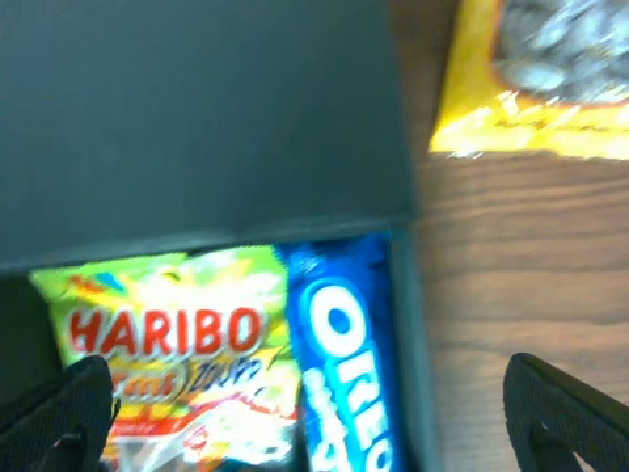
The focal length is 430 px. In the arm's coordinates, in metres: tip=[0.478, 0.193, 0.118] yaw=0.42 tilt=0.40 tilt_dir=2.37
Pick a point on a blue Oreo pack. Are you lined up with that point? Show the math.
Blue Oreo pack: at (338, 269)
Spot straight below the gripper: (333, 307)
Error right in the picture ≈ 0.002 m
Error up in the picture ≈ 0.016 m
Picture right, in the arm's axes = (cos(yaw), sin(yaw)) = (cos(0.42), sin(0.42)) = (0.913, 0.408)
Picture up, in the arm's axes = (-sin(yaw), cos(yaw)) = (-0.408, 0.913)
Move = error right × picture right + error up × picture up = 0.002 × (0.913, 0.408) + 0.016 × (-0.408, 0.913) = (-0.005, 0.015) m
New position = tip + move = (0.478, 0.193) + (-0.005, 0.015) = (0.473, 0.208) m
Distance to move = √((-0.005)² + 0.015²) = 0.016 m
Lined up (within 0.02 m)? 0.016 < 0.02, so yes
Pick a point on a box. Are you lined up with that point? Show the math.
Box: at (176, 125)
Spot straight below the gripper: (333, 307)
Error right in the picture ≈ -0.058 m
Error up in the picture ≈ 0.072 m
Picture right, in the arm's axes = (cos(yaw), sin(yaw)) = (cos(0.42), sin(0.42)) = (0.913, 0.408)
Picture up, in the arm's axes = (-sin(yaw), cos(yaw)) = (-0.408, 0.913)
Move = error right × picture right + error up × picture up = -0.058 × (0.913, 0.408) + 0.072 × (-0.408, 0.913) = (-0.082, 0.042) m
New position = tip + move = (0.478, 0.193) + (-0.082, 0.042) = (0.396, 0.235) m
Distance to move = √((-0.082)² + 0.042²) = 0.092 m
Lined up (within 0.02 m)? 0.092 ≥ 0.02, so no
